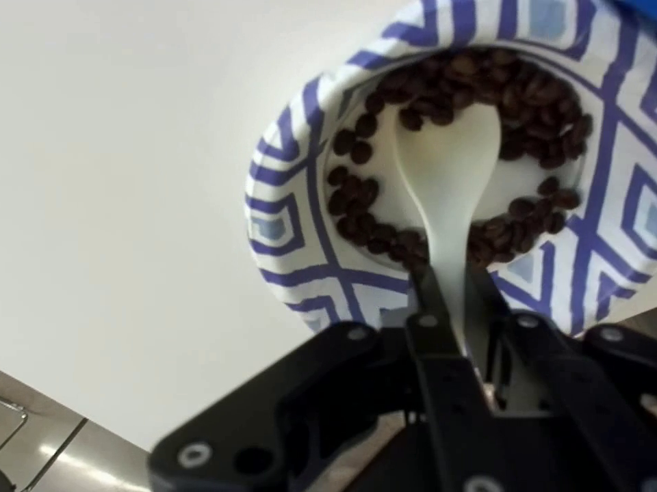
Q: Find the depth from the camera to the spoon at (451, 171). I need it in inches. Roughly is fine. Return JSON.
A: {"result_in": 7}
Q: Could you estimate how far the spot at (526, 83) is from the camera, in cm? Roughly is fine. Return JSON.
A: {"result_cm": 16}
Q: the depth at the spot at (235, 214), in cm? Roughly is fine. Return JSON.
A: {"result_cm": 22}
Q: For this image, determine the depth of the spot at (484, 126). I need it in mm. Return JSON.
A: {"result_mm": 171}
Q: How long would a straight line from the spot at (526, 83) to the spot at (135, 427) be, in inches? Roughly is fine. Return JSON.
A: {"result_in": 12}
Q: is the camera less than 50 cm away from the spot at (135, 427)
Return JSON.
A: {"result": true}
